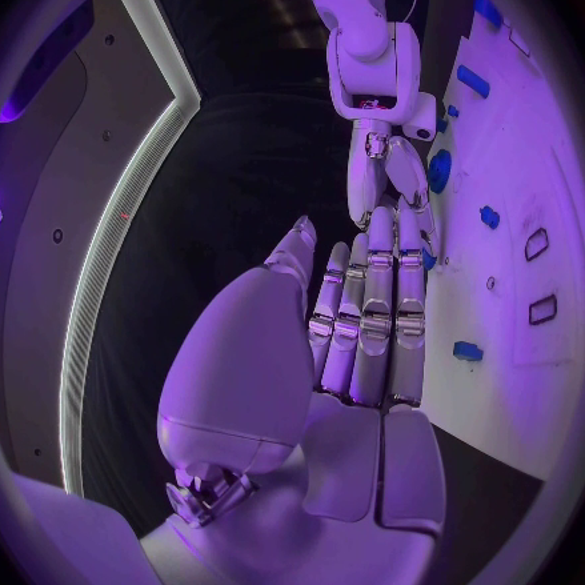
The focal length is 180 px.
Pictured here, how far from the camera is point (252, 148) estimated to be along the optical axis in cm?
77.6

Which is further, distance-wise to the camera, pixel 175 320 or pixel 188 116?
pixel 188 116

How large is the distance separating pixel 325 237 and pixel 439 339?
49.2cm

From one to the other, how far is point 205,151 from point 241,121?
0.253m

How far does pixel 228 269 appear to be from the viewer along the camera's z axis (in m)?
0.654

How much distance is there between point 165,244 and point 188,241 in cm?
15.3

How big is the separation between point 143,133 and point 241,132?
2.289 feet

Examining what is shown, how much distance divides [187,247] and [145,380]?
1.704 ft

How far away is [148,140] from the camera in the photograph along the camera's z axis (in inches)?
30.72

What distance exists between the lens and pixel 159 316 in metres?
0.657

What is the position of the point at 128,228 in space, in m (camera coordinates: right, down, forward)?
(-1.040, -0.321, 0.827)

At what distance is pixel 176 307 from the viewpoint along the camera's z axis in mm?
655

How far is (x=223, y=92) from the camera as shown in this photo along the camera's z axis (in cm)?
98.0

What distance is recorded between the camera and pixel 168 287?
0.681 meters

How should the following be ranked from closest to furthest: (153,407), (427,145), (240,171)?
(427,145) < (153,407) < (240,171)

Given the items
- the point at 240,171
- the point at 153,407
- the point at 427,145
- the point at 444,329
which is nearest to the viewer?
the point at 444,329

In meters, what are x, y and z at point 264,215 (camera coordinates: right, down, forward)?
(-0.109, -0.244, 0.679)

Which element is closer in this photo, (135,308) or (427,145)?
(427,145)

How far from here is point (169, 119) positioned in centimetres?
84.9

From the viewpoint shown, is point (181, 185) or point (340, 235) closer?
point (340, 235)

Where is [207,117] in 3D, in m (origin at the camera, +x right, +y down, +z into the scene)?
(-0.586, -0.976, 0.940)

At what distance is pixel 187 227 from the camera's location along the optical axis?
73.4 centimetres

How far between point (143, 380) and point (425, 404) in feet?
3.117
